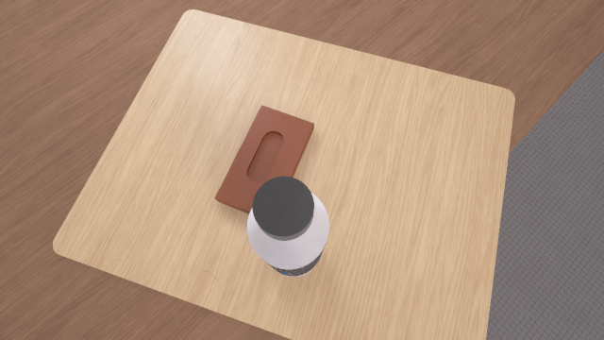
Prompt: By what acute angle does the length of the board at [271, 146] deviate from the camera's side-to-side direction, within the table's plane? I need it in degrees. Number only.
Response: 68

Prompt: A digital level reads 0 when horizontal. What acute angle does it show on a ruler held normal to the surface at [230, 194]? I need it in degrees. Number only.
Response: 90

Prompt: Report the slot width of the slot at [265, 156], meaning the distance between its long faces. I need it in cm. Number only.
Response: 2

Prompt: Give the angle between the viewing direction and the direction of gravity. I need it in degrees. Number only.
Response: 20

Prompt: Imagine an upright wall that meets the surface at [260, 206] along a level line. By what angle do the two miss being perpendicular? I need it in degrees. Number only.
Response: 0

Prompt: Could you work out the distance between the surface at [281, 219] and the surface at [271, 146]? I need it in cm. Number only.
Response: 19

